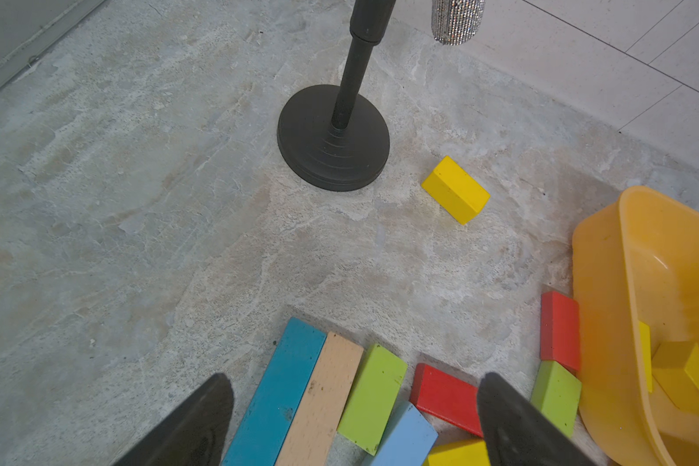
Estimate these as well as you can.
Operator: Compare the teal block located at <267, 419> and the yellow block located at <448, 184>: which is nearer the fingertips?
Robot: Nearer: the teal block
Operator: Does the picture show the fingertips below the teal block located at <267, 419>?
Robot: No
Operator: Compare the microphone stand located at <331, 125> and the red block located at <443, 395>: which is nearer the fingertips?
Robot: Nearer: the red block
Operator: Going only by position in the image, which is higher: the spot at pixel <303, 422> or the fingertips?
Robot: The fingertips
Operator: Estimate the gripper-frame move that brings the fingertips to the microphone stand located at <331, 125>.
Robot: Left: 24 mm / up: 34 mm / forward: 216 mm
